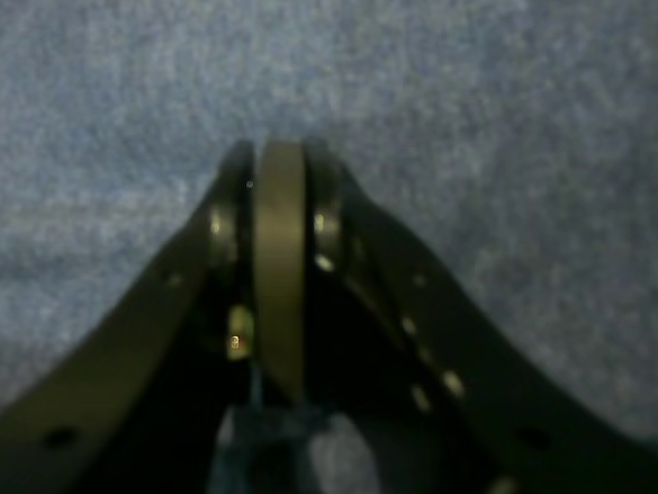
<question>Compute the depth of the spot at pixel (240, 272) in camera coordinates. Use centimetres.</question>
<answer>The camera is 9.5 centimetres from the spot at pixel (240, 272).</answer>
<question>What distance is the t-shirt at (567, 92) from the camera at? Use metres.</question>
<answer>Somewhere near 0.120 metres.</answer>
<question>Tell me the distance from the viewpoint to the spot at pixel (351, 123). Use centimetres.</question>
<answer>Approximately 13.3 centimetres.</answer>
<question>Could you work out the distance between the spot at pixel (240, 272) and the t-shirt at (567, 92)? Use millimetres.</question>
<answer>About 74 millimetres, straight-line.</answer>
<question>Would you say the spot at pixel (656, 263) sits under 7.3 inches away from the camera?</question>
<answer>yes</answer>
